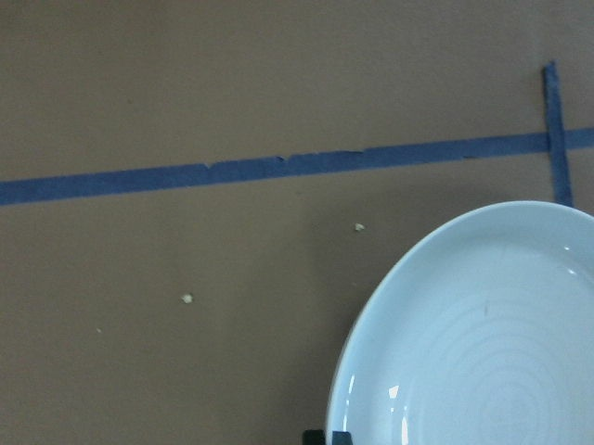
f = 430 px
### Camera-to-point at column 351, row 191 range?
7.5 inches

### please estimate depth for the point at column 212, row 122
7.2 inches

### Work out whether the point at column 51, row 72 or the point at column 499, row 119 is the more distant one.
the point at column 499, row 119

### depth from camera for the point at column 494, row 103
8.1 inches

### Work out how far the point at column 285, row 227 is from the camera's viewpoint.
7.3 inches

